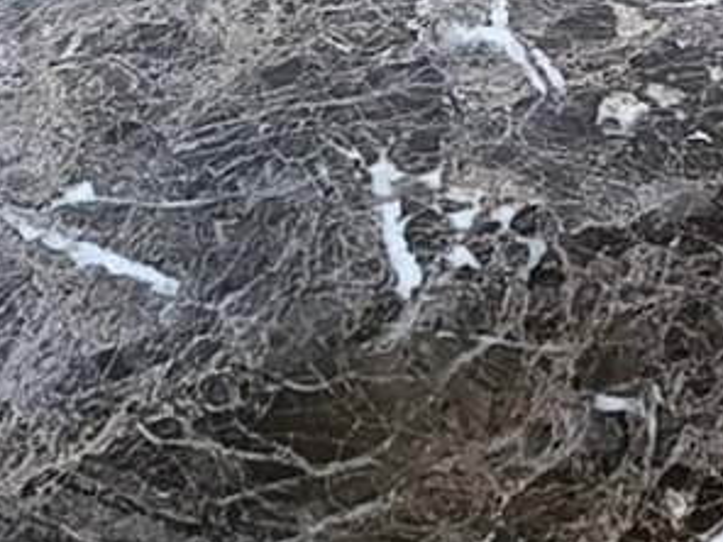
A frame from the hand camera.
Estimate the distance from the camera to the spot at (x=721, y=289). Reply in plain English.
It's 188 mm away.
At what distance from the camera does the spot at (x=453, y=333) appear? Reply in plain English.
186 mm from the camera.
I'm checking: the spot at (x=179, y=3) further than 500 mm from the camera? (Y/N)
N
The spot at (x=306, y=333) or the spot at (x=42, y=62), farther from camera? Reply in plain English.
The spot at (x=42, y=62) sits farther back.
Has the spot at (x=233, y=235) got more than 300 mm of space between it and the camera? (Y/N)
N
Estimate the distance from the camera to the spot at (x=445, y=152). Reply in plain English.
Depth: 210 mm.
What is the distance between the spot at (x=42, y=62) and the spot at (x=233, y=235), measured point to point? Reply in plain English.
Roughly 91 mm in a straight line.
